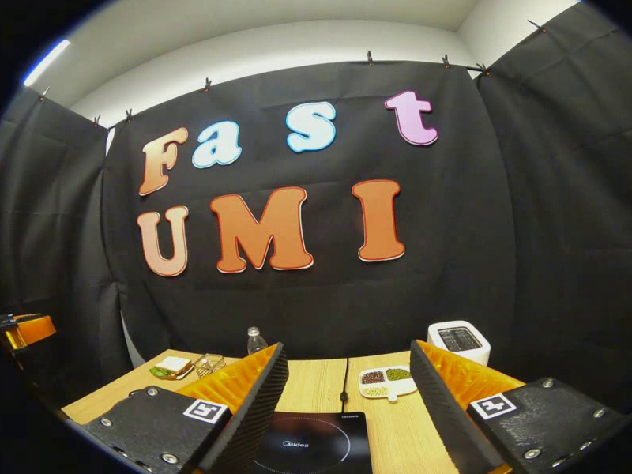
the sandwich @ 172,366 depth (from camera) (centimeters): 67.2
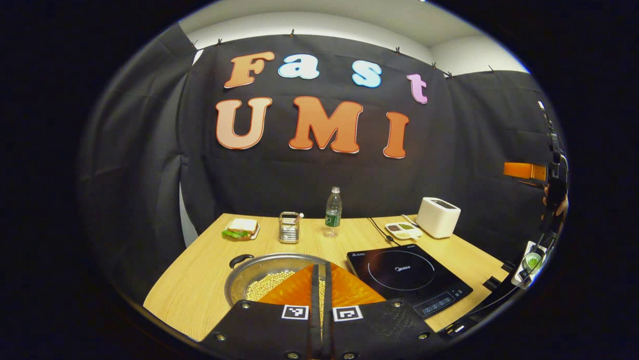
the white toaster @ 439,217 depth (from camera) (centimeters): 56.6
